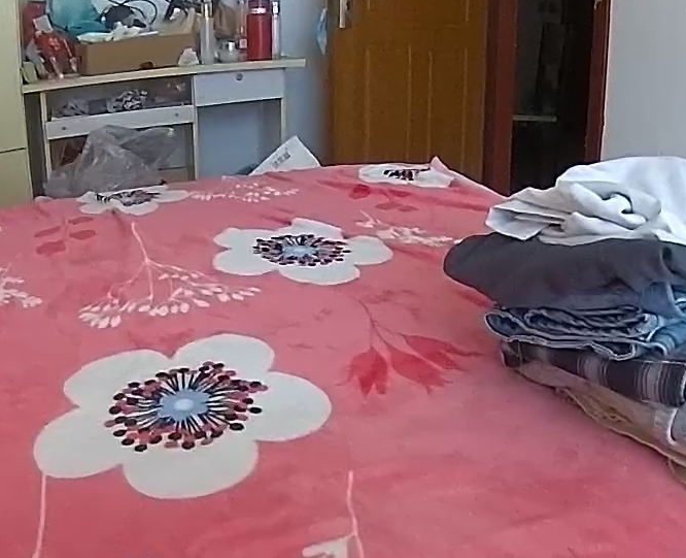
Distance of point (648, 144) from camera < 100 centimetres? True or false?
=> false
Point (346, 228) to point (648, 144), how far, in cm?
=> approx 122.3 centimetres
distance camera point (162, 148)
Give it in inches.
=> Looks like 87.2 inches.
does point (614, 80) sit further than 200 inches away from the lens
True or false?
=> false
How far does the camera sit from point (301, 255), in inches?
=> Close to 39.0 inches.
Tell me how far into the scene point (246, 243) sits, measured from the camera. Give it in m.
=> Approximately 1.036 metres.
